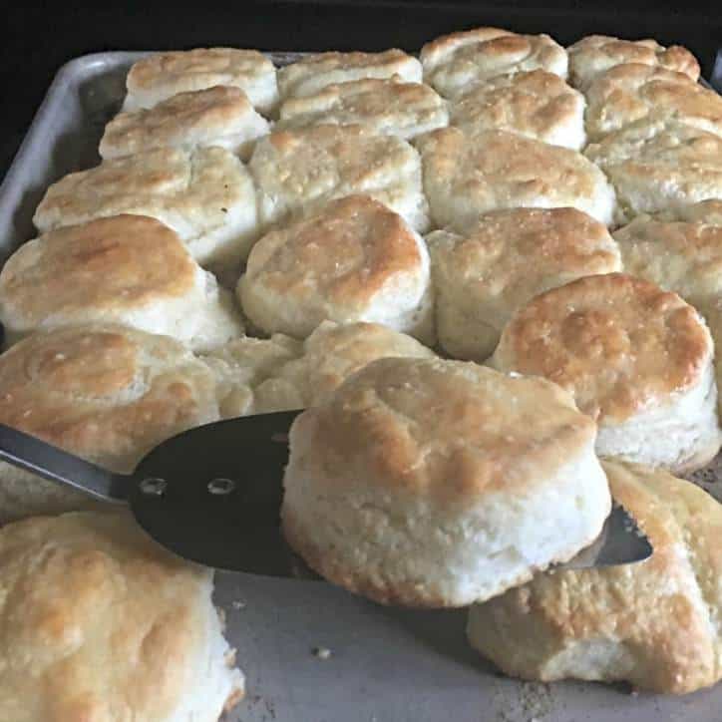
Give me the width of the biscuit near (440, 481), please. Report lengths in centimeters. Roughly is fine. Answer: 7cm
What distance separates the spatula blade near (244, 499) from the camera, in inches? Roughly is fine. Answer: 13in
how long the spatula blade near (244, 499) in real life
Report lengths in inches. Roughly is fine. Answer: 5in
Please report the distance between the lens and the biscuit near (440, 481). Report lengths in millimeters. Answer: 307mm
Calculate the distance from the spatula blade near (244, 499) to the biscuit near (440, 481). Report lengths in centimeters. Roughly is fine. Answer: 5cm
